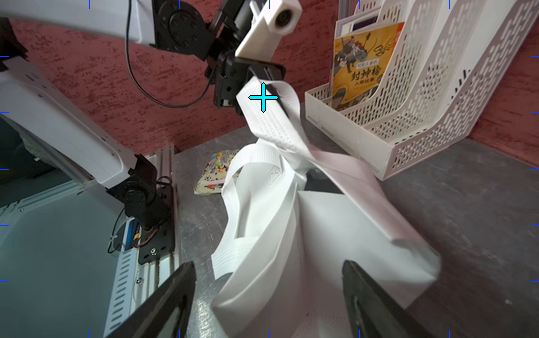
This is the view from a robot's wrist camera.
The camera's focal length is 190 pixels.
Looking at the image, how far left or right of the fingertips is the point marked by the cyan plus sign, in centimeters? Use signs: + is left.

0.4

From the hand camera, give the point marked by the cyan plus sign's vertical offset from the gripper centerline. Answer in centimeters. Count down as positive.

-6.4

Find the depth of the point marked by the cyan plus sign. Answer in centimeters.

16.0

